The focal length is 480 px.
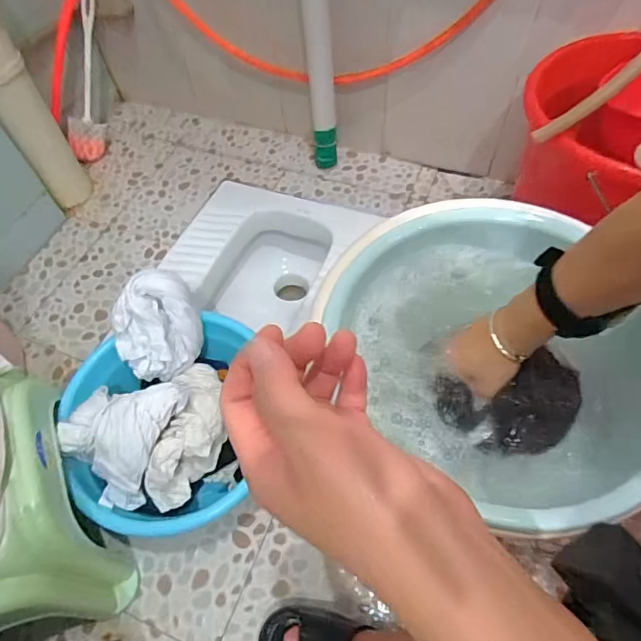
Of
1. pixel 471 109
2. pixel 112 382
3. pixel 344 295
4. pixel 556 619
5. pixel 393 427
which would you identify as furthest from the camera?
pixel 471 109

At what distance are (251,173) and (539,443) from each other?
882mm

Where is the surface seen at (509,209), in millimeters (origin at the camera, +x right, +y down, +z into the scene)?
(216, -128, 553)

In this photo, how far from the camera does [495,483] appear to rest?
0.464 meters

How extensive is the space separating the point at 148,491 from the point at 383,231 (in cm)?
44.5

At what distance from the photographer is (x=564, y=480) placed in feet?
1.523

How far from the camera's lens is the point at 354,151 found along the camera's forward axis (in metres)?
1.172

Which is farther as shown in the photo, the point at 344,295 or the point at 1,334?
the point at 1,334

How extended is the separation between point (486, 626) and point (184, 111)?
129.8 cm

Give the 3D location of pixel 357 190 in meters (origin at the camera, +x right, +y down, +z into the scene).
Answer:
(0.083, -0.294, 1.091)

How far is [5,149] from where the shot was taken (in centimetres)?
91.0

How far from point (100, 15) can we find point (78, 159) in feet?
1.029

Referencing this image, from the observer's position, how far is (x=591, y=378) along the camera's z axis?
1.580ft

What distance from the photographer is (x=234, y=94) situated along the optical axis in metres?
1.130

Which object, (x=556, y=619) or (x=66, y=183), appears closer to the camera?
(x=556, y=619)

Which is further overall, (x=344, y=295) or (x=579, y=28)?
(x=579, y=28)

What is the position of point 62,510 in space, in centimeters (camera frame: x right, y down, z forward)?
(-30.7, 22.6, 57.4)

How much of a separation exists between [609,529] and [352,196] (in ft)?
3.080

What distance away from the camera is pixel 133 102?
1.250 m

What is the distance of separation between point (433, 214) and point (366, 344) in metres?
0.174

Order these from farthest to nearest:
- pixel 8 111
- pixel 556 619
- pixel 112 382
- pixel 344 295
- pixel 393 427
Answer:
pixel 8 111, pixel 112 382, pixel 344 295, pixel 393 427, pixel 556 619

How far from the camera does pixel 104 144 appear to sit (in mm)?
1148

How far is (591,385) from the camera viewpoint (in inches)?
18.87
